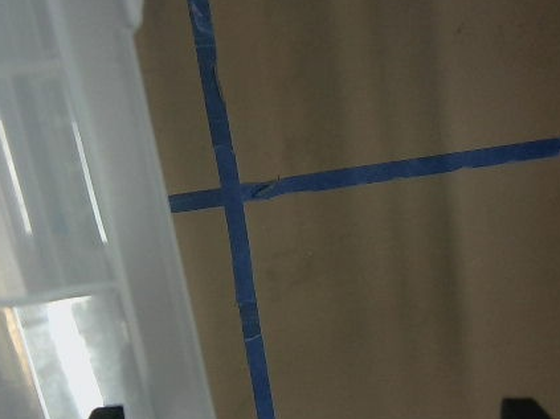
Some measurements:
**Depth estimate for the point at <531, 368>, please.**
14.3 inches.

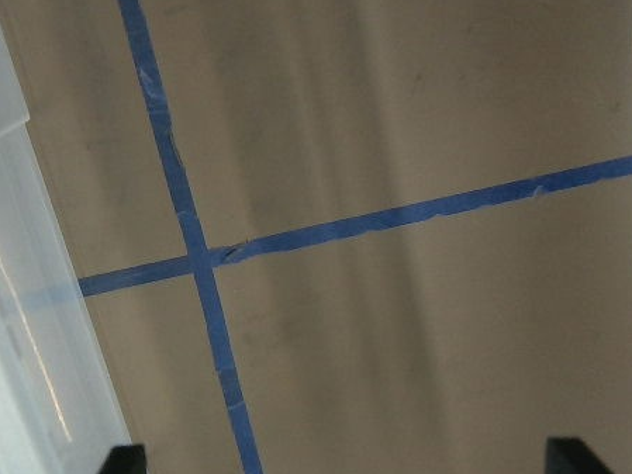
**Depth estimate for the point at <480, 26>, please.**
12.2 inches.

